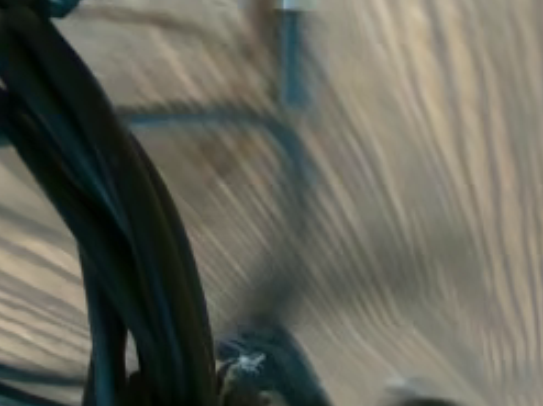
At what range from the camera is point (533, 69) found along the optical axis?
0.227m

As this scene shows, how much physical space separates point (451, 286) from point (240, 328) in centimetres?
9.3

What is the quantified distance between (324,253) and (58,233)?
9.8cm

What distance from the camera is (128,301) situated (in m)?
0.088

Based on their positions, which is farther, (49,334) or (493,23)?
(49,334)

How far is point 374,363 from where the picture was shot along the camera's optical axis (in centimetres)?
34.0

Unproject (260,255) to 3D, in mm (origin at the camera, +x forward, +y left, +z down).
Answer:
(253, 4, 18)

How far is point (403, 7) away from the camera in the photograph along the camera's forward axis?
193mm

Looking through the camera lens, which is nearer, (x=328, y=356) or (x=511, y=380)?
(x=328, y=356)

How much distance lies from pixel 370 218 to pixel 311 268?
0.099 ft

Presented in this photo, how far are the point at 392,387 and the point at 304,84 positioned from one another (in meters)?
0.210

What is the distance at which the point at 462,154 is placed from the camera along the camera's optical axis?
0.812 ft

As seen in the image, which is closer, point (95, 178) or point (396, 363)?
point (95, 178)

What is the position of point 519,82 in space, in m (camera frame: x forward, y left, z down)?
(0.230, -0.077, -0.038)

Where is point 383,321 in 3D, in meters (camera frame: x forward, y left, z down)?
(0.314, -0.047, 0.050)

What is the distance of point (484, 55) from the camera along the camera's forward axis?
0.216 metres

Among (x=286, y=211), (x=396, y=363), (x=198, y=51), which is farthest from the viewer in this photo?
(x=396, y=363)

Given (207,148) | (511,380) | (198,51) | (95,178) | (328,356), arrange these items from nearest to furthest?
(95,178)
(198,51)
(207,148)
(328,356)
(511,380)

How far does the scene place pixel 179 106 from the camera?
7.59 inches

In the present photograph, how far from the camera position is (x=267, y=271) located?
261mm

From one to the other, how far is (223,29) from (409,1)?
0.052 m

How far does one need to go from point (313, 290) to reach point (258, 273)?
0.030 meters

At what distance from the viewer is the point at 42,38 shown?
9.8cm
